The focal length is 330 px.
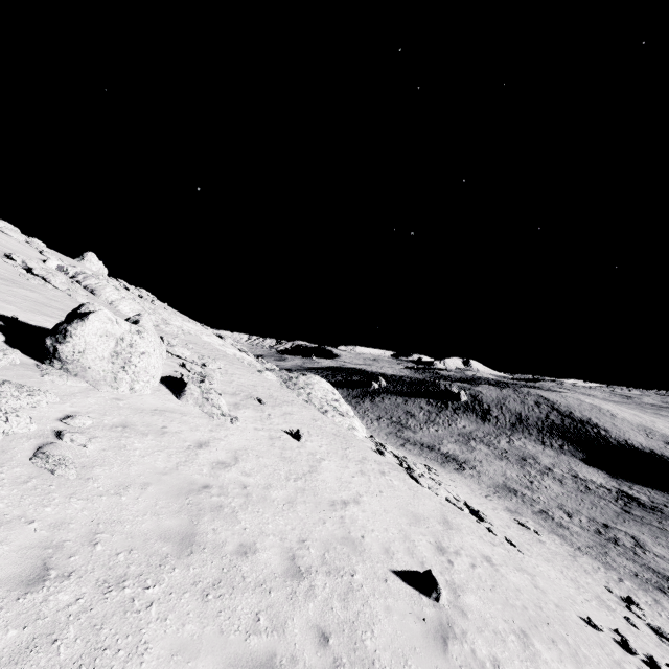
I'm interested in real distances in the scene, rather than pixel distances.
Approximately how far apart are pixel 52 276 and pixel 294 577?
20964 mm

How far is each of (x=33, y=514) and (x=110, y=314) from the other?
6491mm

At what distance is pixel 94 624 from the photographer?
13.9ft

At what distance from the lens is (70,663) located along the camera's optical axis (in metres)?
3.76

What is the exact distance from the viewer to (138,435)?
350 inches

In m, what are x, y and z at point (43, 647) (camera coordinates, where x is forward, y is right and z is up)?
(3.78, -3.29, -3.54)

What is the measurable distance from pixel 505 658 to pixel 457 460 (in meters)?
48.6

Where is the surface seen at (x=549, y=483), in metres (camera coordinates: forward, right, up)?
(47.22, 30.32, -21.03)

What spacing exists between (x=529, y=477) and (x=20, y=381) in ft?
189

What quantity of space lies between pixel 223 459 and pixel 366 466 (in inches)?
313

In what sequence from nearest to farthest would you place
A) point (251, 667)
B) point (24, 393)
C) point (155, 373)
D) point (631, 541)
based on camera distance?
1. point (251, 667)
2. point (24, 393)
3. point (155, 373)
4. point (631, 541)

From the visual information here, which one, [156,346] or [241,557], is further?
[156,346]

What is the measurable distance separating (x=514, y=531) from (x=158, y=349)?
1035 inches

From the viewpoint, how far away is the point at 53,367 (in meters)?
9.84

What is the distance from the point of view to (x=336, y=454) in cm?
1535

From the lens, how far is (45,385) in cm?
884

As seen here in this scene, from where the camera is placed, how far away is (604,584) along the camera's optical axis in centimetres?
2023

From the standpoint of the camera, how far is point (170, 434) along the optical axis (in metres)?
9.77

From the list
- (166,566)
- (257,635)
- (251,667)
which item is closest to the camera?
(251,667)

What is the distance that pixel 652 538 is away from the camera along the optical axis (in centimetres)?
3306

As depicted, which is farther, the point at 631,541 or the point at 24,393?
the point at 631,541

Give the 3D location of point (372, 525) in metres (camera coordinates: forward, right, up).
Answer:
(10.12, 1.15, -5.77)

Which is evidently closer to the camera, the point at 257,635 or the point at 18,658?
the point at 18,658
